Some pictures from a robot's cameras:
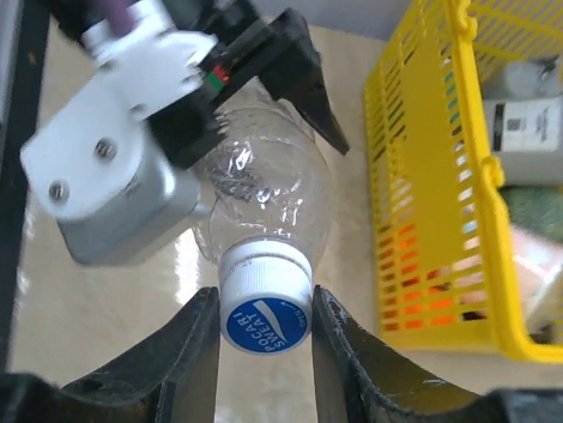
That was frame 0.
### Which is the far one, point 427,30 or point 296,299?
Point 427,30, it's more distant.

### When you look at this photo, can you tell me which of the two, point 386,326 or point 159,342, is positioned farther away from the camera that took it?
Point 386,326 is deeper.

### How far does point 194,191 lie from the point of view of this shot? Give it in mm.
About 133mm from the camera.

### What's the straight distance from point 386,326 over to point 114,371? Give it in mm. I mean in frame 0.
Roughly 496mm in a straight line.

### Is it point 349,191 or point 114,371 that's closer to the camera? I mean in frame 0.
That's point 114,371.

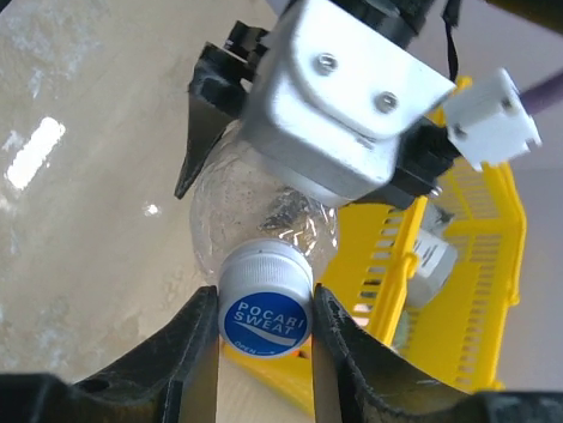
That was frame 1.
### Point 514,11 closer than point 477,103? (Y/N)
N.

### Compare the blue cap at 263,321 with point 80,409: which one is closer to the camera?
Point 80,409 is closer to the camera.

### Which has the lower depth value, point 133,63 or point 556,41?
Point 133,63 sits closer.

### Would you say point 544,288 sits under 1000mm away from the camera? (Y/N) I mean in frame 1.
Y.

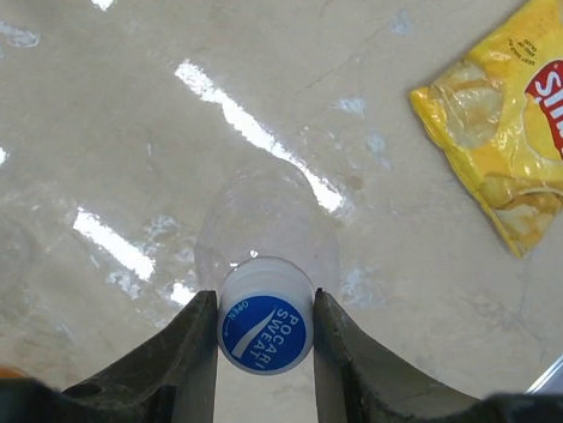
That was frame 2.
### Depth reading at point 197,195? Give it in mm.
Approximately 373mm.

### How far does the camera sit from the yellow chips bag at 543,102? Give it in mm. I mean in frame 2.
Maybe 373mm.

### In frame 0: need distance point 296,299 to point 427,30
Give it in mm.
Looks like 474mm.

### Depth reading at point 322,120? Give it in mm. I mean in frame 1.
It's roughly 126mm from the lens.

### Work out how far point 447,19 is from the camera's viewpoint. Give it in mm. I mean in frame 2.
I'd estimate 378mm.

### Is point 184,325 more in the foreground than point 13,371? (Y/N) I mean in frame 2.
Y.

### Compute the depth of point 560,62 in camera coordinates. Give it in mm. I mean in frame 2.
371mm or so.

